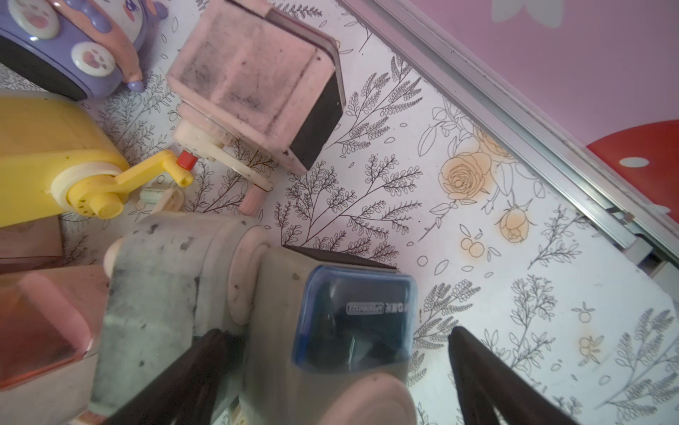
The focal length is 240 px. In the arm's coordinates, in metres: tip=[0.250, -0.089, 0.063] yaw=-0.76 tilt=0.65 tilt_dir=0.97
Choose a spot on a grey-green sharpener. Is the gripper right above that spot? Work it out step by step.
Grey-green sharpener: at (165, 276)
Going straight down, the gripper lands at: (336, 345)
Gap right in the image ≈ -0.079 m
Gap up in the image ≈ 0.023 m
Image right, in the arm's axes = (cos(yaw), sin(yaw)) = (cos(-0.76), sin(-0.76)) = (0.725, -0.689)
Image up, in the arm's axes = (-sin(yaw), cos(yaw)) = (0.689, 0.725)
Move = gap right · image right + gap up · image up = -0.079 · (0.725, -0.689) + 0.023 · (0.689, 0.725) = (-0.041, 0.071) m
Target = tip + move = (0.250, -0.089) + (-0.041, 0.071) = (0.209, -0.018) m
Distance to move = √((-0.041)² + 0.071²) = 0.082 m
Lined up (within 0.02 m)? 0.082 ≥ 0.02, so no
